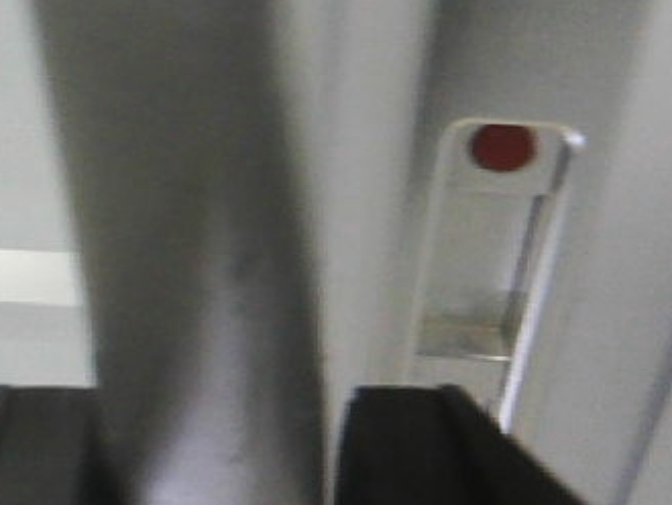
### Which one is more in the foreground, the handle at [192, 245] or pixel [410, 74]?
[a] pixel [410, 74]
[b] the handle at [192, 245]
[b] the handle at [192, 245]

### What's the depth to pixel [544, 328]?
[a] 5 in
[b] 12 in
[c] 8 in
[c] 8 in

### What's the camera's distance to pixel [373, 326]?
[a] 8 in
[b] 14 in
[c] 26 in
[a] 8 in

### Depth of pixel [375, 430] from the viewer?
[a] 14 in
[b] 2 in
[c] 4 in
[d] 7 in
[c] 4 in

